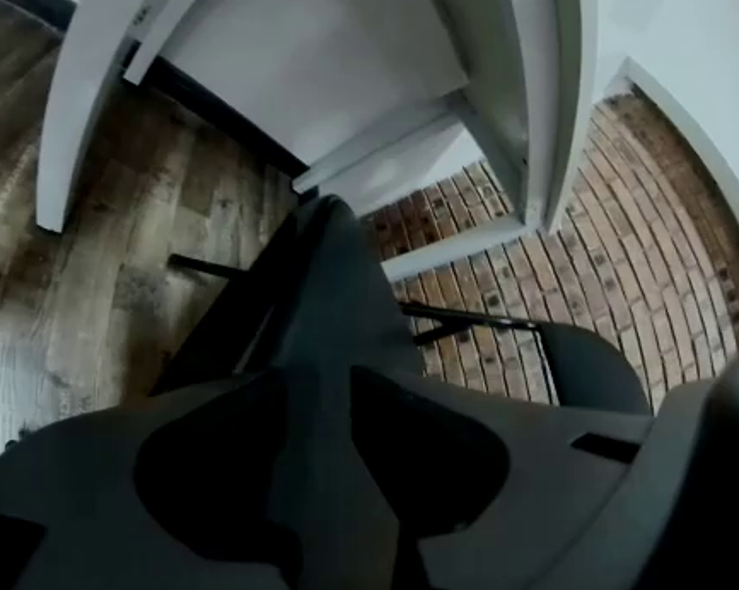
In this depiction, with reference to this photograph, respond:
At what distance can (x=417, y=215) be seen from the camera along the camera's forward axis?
0.93m

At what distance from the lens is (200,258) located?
513 mm

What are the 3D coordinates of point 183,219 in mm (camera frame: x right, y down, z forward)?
(-431, -165, 484)

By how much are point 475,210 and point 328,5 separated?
2.449 ft

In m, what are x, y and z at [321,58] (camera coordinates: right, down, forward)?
(-0.100, -0.632, 0.509)

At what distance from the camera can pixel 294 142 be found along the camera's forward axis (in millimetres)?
776

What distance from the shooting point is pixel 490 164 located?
58.6cm

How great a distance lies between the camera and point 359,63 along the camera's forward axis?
1.796 feet

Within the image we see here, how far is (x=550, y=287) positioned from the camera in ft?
2.33

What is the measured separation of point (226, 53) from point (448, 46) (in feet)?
1.82

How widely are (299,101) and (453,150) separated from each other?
1.785 ft

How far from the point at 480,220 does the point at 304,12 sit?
2.609 ft

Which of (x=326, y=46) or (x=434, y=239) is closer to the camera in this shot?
(x=326, y=46)

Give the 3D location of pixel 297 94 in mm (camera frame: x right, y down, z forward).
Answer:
(-192, -593, 600)

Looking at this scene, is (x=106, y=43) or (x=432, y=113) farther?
(x=432, y=113)

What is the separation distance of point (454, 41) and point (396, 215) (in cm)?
64.0

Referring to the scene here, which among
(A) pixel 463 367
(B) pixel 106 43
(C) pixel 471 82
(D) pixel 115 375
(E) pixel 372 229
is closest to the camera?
(B) pixel 106 43

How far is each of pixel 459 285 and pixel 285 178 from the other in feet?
2.45

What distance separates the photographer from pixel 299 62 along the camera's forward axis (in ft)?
1.65

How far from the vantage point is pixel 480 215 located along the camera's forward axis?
83.0 centimetres

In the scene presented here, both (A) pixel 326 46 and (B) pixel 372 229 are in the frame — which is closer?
(A) pixel 326 46

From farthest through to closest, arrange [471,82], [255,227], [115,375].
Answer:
[255,227], [471,82], [115,375]

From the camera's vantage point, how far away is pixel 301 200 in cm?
94.9
